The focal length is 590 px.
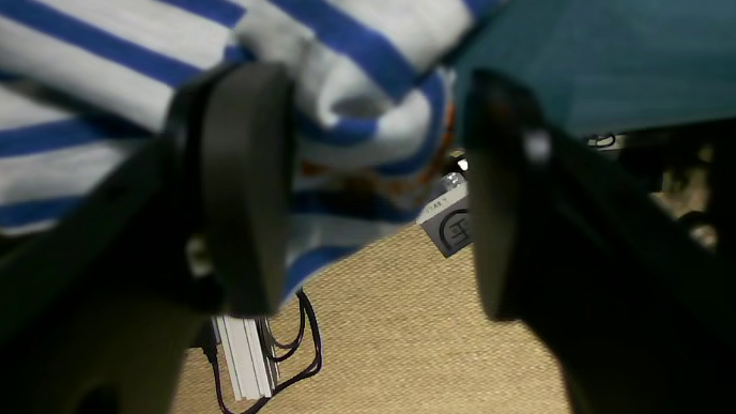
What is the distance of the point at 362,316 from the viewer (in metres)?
0.953

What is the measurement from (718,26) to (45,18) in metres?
0.133

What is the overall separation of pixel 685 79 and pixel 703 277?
7.4 centimetres

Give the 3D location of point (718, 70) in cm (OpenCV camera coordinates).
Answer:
(7.4, -2.9, 12.0)

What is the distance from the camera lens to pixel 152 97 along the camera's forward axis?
0.108m

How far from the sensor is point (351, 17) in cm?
9.8

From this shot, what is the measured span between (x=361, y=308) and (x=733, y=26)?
85.8 centimetres

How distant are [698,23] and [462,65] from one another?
0.162 feet

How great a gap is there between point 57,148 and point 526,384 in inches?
37.34

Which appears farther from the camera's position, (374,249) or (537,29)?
(374,249)

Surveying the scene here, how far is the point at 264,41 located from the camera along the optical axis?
104 millimetres

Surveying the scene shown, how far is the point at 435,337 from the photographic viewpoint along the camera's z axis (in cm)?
95.4

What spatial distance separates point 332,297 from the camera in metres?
0.948

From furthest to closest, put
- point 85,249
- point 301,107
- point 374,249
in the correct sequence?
1. point 374,249
2. point 301,107
3. point 85,249

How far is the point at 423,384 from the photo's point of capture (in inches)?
38.47

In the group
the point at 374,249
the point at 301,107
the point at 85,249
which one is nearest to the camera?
the point at 85,249

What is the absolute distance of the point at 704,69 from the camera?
0.120 meters

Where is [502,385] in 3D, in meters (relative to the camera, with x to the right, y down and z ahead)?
(0.213, 0.280, 0.966)

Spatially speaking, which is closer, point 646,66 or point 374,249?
point 646,66

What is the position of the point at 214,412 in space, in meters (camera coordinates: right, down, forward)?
(-0.256, 0.340, 1.029)

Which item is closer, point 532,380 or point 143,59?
point 143,59

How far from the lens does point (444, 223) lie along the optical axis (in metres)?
0.865
